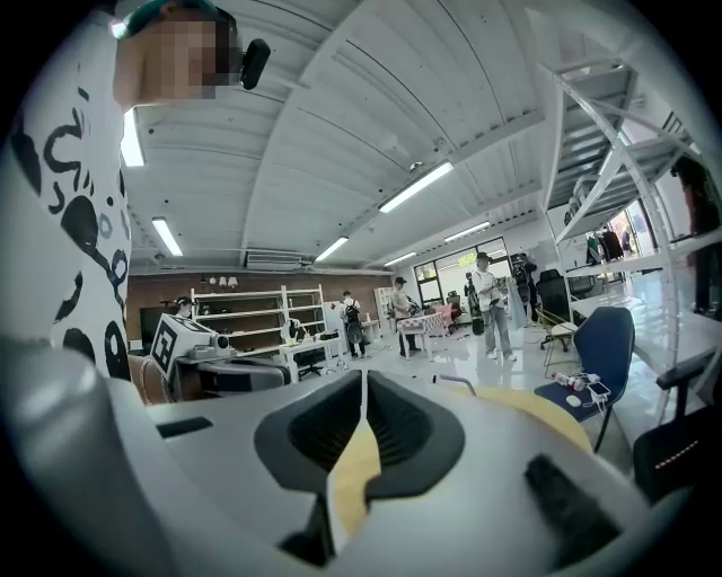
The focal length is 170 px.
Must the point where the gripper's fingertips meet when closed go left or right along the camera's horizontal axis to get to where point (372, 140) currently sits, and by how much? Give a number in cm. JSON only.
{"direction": "right", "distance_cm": 11.4}

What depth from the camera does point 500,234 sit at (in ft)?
14.36

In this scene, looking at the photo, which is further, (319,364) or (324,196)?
(319,364)

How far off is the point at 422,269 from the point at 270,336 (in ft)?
16.29

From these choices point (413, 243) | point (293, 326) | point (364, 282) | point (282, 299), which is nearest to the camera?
point (293, 326)

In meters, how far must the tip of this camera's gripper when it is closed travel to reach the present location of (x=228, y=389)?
0.15

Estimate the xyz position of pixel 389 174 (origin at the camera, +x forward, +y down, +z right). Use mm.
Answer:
(2294, -1737, 393)

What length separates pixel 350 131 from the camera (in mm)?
1489

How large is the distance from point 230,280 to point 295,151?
3133 mm

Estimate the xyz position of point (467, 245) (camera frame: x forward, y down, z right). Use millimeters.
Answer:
(5024, -1426, 3406)

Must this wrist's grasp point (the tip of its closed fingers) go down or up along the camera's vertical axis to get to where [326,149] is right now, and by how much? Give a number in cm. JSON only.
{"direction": "up", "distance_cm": 171.5}

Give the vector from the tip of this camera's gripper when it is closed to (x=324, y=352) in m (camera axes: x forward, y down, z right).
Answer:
(3.084, 1.201, -0.768)

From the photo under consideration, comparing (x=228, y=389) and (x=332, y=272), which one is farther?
(x=332, y=272)

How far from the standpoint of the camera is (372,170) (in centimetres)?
217.7

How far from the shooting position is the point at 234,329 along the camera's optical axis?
138.75 inches

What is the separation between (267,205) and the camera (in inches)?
95.29

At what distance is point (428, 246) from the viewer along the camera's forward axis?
16.909ft

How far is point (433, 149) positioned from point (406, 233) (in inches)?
107.55

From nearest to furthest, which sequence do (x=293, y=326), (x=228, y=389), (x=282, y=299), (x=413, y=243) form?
(x=228, y=389)
(x=293, y=326)
(x=282, y=299)
(x=413, y=243)

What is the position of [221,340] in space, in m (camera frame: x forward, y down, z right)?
(0.198, 0.075, -0.204)

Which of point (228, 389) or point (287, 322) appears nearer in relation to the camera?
point (228, 389)

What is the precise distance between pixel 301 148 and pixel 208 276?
13.345 feet

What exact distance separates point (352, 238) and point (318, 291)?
5.801 ft

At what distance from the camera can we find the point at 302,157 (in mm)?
1718

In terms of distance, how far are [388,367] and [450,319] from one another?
9.675 ft

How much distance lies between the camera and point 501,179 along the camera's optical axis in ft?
7.98

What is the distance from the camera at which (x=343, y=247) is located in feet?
15.52
